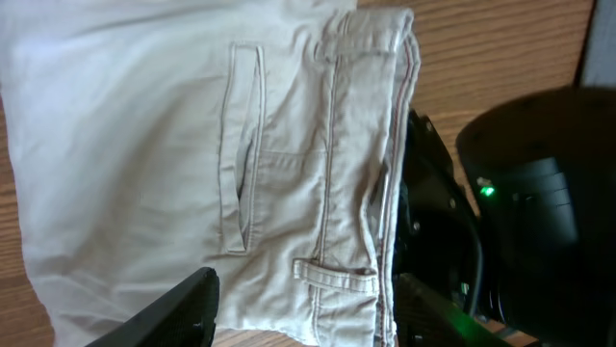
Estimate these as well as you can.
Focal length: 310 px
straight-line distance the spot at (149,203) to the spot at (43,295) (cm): 11.0
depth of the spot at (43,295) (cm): 24.5
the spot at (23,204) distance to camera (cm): 23.2
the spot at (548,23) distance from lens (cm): 32.5
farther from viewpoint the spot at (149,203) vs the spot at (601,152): spot at (149,203)
